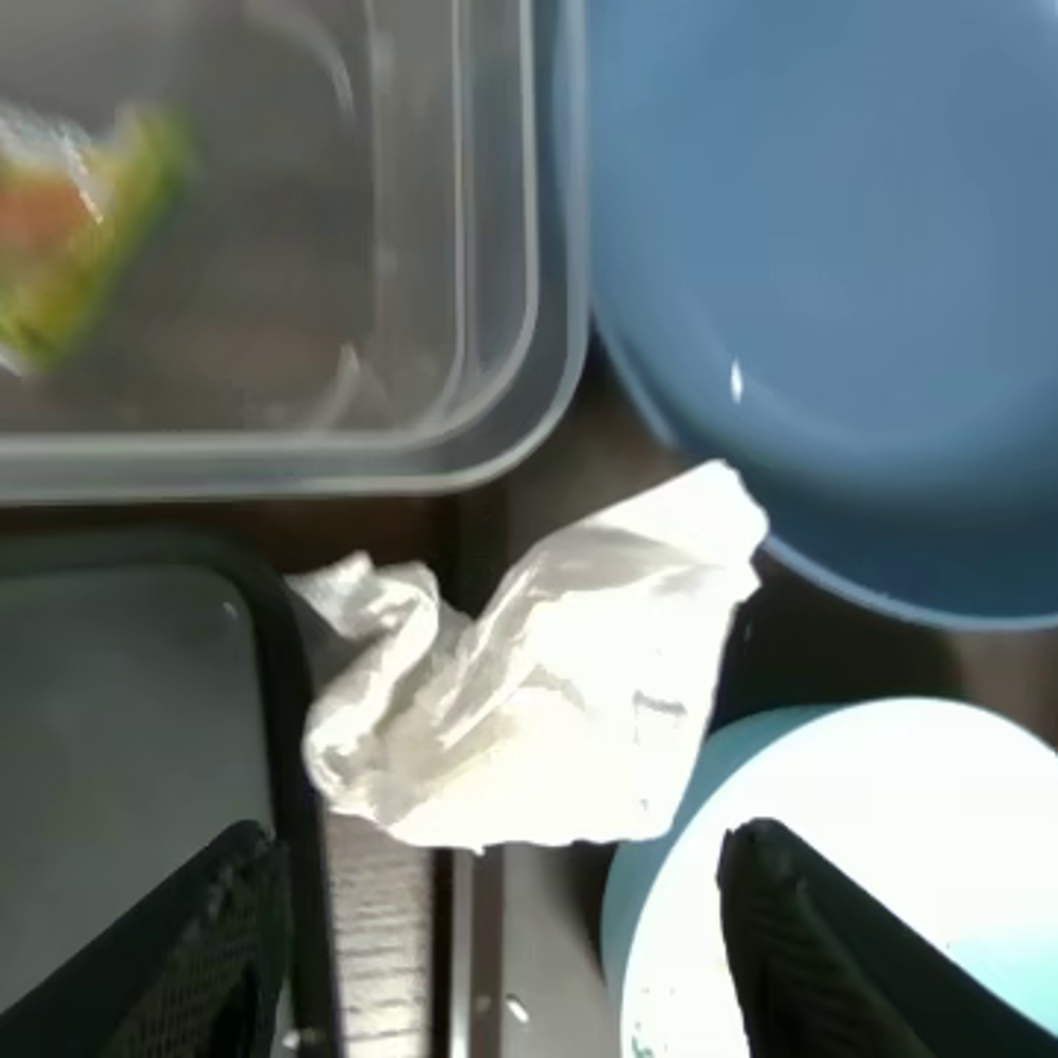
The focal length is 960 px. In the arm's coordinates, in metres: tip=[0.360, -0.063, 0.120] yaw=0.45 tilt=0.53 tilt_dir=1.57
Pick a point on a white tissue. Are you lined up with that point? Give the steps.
White tissue: at (506, 730)
Spot straight below the gripper: (393, 741)
Gap right in the image ≈ 0.016 m
Gap up in the image ≈ 0.003 m
Image right, in the arm's axes = (cos(yaw), sin(yaw)) = (cos(0.45), sin(0.45)) = (0.900, 0.435)
Image up, in the arm's axes = (-sin(yaw), cos(yaw)) = (-0.435, 0.900)
Move = gap right × image right + gap up × image up = 0.016 × (0.900, 0.435) + 0.003 × (-0.435, 0.900) = (0.013, 0.010) m
New position = tip + move = (0.360, -0.063) + (0.013, 0.010) = (0.373, -0.053) m
Distance to move = √(0.013² + 0.010²) = 0.016 m
Lined up (within 0.02 m)? 0.016 < 0.02, so yes
